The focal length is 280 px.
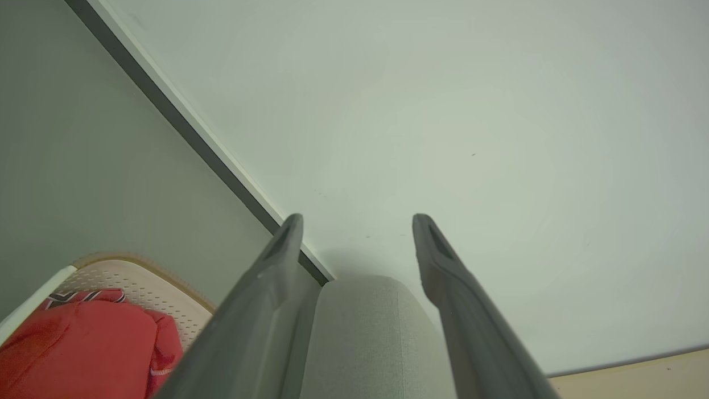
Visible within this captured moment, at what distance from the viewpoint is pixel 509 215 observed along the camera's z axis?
0.71 metres

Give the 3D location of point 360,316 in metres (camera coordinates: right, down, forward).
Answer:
(0.016, 0.291, 0.664)

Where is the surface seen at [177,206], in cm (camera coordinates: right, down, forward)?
(-38.0, 1.5, 58.7)

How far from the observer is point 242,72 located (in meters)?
0.55

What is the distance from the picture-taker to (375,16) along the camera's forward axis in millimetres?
490

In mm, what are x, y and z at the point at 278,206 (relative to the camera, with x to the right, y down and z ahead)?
(-198, 21, 726)

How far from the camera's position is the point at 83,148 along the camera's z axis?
45.9 centimetres

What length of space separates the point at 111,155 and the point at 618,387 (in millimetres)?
1849

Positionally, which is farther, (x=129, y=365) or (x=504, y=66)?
(x=504, y=66)

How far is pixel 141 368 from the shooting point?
1.157ft

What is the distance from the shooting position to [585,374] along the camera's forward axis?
1.11 m

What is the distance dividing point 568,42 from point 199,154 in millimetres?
791

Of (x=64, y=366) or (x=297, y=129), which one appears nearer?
(x=64, y=366)

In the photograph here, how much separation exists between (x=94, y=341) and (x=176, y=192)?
0.34 meters

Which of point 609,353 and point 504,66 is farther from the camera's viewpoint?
point 609,353

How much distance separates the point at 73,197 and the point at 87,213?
0.106 feet

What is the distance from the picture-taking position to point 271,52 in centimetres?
52.7

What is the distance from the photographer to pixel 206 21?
50.2cm

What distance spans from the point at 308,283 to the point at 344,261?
5.29 inches

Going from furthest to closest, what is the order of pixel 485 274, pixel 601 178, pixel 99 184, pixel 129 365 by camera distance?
pixel 485 274, pixel 601 178, pixel 99 184, pixel 129 365

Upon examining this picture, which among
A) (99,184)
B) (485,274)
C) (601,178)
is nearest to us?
(99,184)

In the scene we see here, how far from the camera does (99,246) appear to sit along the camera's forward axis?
0.43 m

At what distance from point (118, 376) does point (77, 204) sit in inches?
10.95
